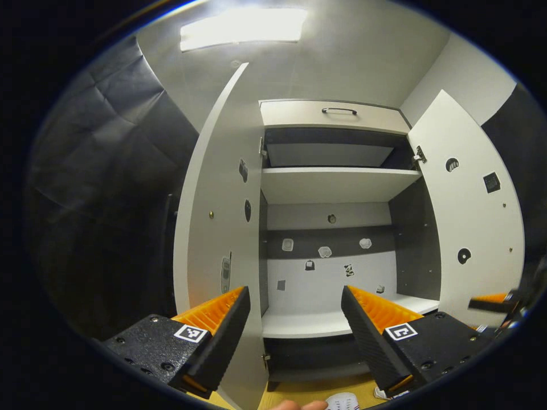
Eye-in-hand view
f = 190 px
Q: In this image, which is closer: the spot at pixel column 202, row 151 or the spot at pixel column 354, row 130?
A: The spot at pixel column 202, row 151.
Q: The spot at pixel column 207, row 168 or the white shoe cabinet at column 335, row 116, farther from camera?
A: The white shoe cabinet at column 335, row 116.
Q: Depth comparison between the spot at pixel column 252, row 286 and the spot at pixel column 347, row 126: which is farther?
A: The spot at pixel column 347, row 126.
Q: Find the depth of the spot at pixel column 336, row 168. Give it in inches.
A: 17.3 inches.
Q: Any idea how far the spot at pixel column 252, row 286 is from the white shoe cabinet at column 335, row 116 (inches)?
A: 22.2 inches.
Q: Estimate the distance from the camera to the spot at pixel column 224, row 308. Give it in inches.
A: 4.5 inches.
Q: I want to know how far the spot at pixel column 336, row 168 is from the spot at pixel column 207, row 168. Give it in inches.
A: 14.2 inches.
